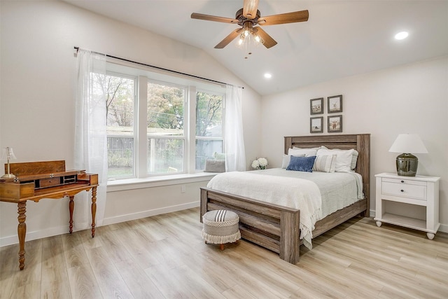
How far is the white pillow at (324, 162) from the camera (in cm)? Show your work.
Edges: (314, 163), (335, 163)
True size ≈ 33.4 cm
Size in pixels = 335 - 314 = 21 px
Focal length ≈ 220 px
Depth = focal length · true size / size in pixels = 220 · 33.4 / 21 = 349.9 cm
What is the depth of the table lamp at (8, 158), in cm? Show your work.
Edges: (8, 146), (8, 179)
True size ≈ 32.1 cm
Size in pixels = 179 - 146 = 33 px
Depth = focal length · true size / size in pixels = 220 · 32.1 / 33 = 214.0 cm
